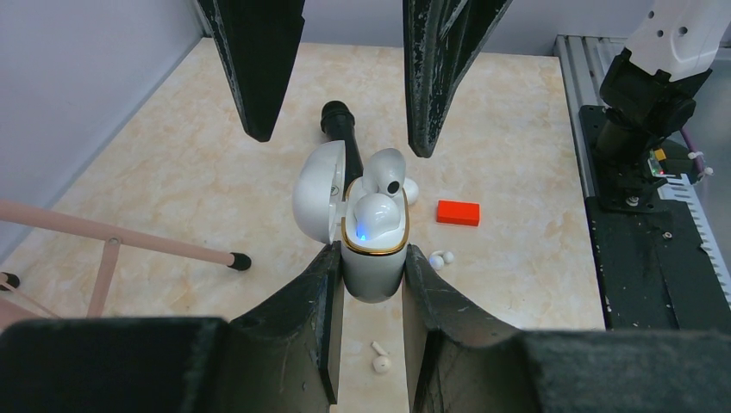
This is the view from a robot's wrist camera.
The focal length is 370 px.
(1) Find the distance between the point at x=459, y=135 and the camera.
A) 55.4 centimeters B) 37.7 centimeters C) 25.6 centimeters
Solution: A) 55.4 centimeters
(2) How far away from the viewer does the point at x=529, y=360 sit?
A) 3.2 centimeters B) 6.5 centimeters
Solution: A) 3.2 centimeters
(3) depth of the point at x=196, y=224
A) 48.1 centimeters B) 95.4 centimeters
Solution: A) 48.1 centimeters
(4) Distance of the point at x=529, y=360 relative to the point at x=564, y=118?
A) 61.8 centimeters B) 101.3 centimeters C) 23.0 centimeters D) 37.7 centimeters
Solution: A) 61.8 centimeters
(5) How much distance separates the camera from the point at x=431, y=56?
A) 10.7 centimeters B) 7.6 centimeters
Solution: A) 10.7 centimeters
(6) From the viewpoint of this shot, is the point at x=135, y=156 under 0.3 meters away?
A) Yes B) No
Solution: B) No
